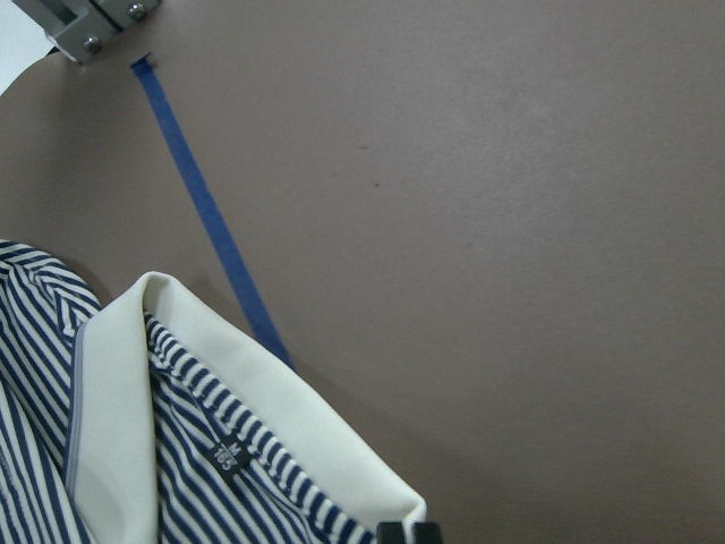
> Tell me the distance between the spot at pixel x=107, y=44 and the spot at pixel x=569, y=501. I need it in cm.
Estimated: 34.3 centimetres.
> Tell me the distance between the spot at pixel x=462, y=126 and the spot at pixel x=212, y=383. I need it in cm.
Estimated: 14.9 centimetres.
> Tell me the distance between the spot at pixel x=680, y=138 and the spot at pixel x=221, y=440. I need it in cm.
Estimated: 20.6 centimetres.
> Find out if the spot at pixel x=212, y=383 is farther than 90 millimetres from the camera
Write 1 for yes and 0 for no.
1
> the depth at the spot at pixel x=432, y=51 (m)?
Roughly 0.247 metres.
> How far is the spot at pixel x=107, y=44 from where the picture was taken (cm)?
31.9 centimetres or so.
